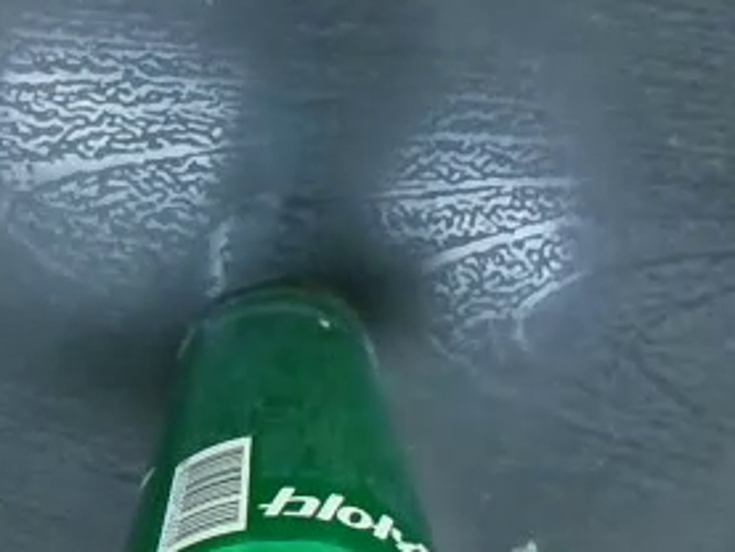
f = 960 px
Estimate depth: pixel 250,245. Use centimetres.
26.0
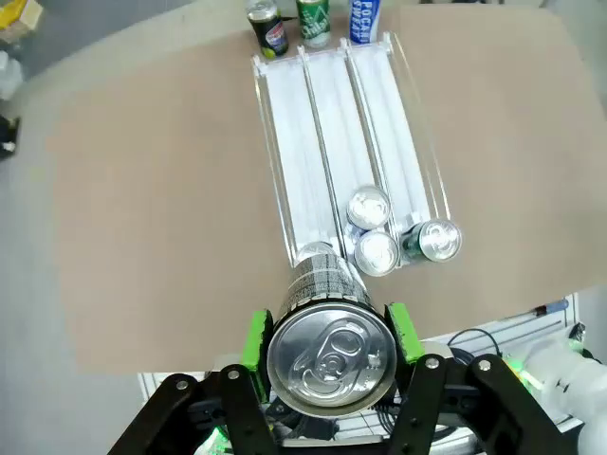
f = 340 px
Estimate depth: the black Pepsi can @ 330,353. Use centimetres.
12.9
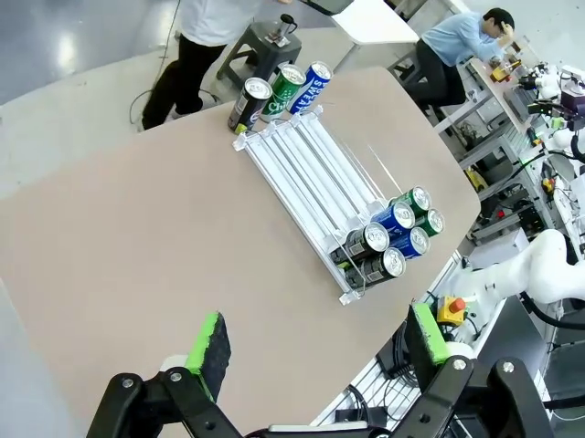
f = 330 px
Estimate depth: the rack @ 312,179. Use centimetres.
67.8
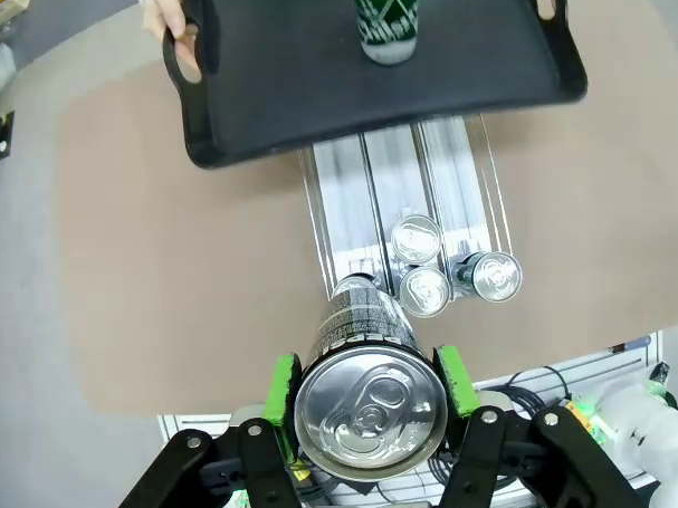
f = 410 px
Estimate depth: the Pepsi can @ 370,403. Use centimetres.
12.7
